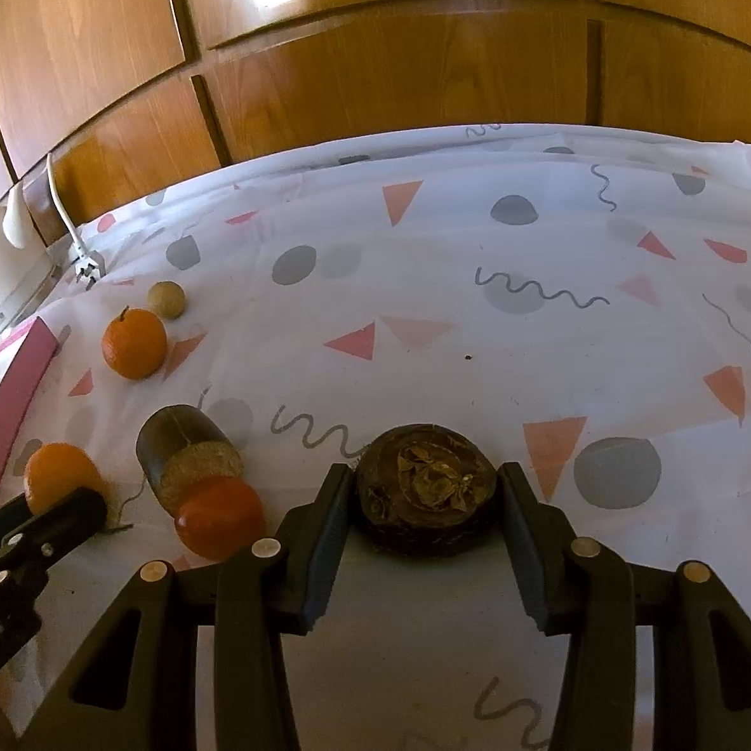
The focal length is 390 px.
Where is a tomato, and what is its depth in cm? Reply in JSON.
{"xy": [218, 517], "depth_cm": 9.9}
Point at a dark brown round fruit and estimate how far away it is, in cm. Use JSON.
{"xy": [423, 482], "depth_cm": 10.4}
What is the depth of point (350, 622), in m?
0.095
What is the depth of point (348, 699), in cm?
7.8
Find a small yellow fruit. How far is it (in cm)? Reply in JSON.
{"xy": [166, 299], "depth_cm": 19.6}
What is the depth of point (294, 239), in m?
0.232
